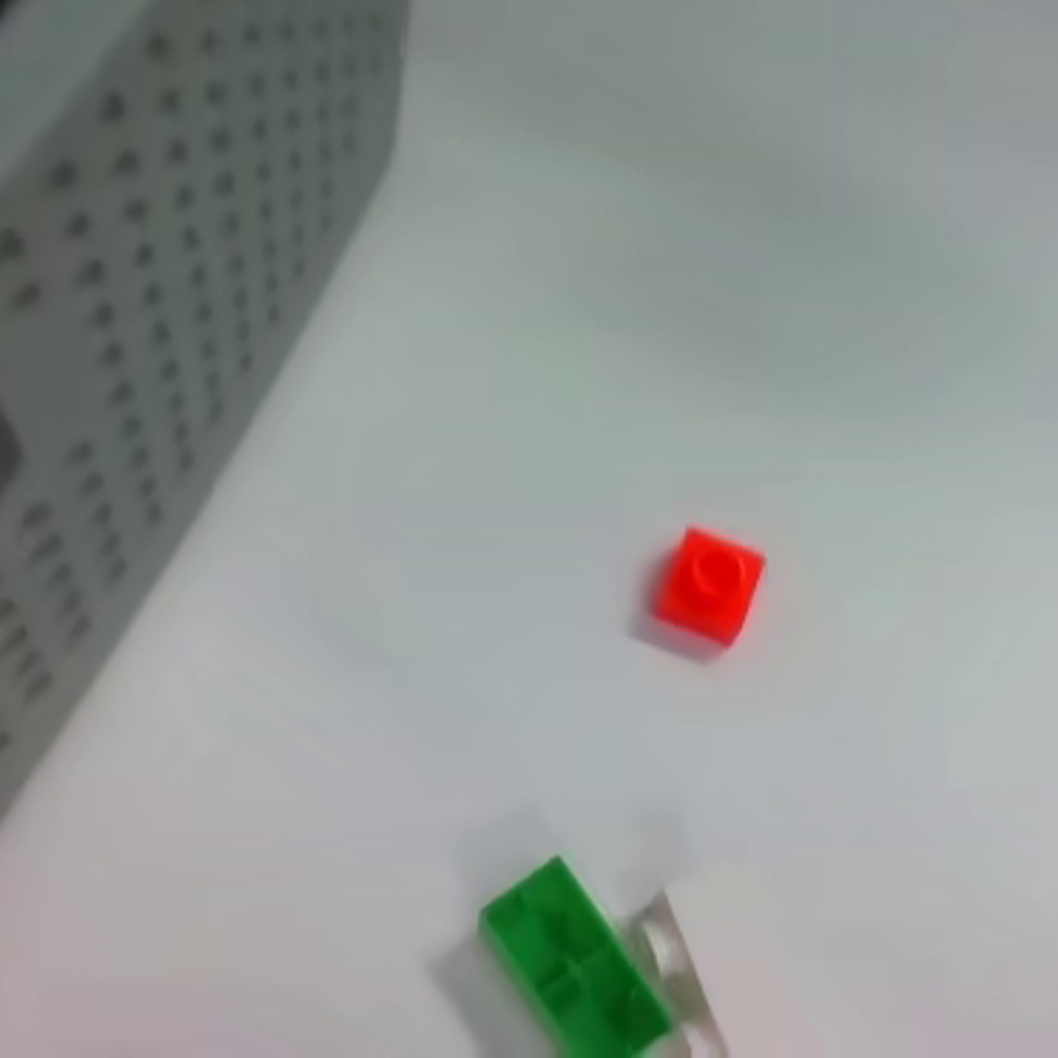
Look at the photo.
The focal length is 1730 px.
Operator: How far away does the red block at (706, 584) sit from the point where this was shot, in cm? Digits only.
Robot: 30.5
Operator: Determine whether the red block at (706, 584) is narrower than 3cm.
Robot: Yes.
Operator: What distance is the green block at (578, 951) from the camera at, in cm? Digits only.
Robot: 27.4
